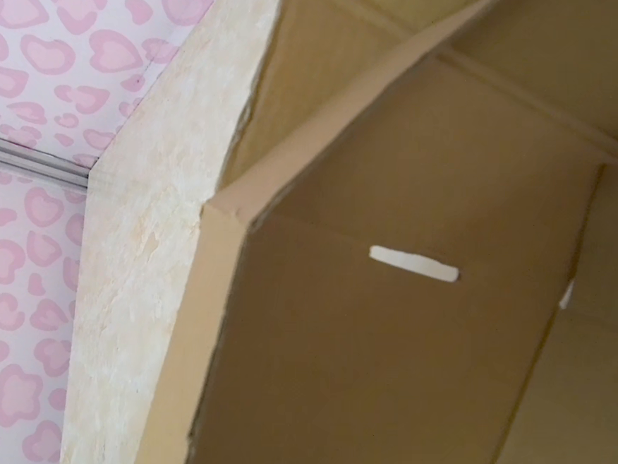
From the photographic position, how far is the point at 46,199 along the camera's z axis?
76.3cm

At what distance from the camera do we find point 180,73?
53.6cm

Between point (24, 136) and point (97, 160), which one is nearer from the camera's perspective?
point (24, 136)

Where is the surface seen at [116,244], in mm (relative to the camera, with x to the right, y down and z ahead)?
(-252, 14, 582)

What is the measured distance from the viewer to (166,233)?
0.48 m

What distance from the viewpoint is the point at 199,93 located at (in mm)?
490

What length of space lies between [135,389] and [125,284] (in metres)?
0.13

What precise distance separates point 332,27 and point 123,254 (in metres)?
0.51

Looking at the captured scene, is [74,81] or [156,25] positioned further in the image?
[74,81]

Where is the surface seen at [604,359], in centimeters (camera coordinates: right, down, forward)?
(9.5, 4.2, 19.6)

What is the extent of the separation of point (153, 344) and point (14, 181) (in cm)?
49.0

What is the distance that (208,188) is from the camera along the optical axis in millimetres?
435

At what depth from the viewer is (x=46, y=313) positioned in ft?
2.32

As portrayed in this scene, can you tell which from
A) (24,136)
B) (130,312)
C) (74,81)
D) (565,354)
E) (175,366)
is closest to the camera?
(175,366)

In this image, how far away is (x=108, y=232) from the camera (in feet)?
2.02

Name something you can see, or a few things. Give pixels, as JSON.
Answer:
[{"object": "short narrow slit", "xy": [413, 262]}]

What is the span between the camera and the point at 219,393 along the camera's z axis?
12.8cm

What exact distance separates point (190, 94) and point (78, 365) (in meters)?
0.38
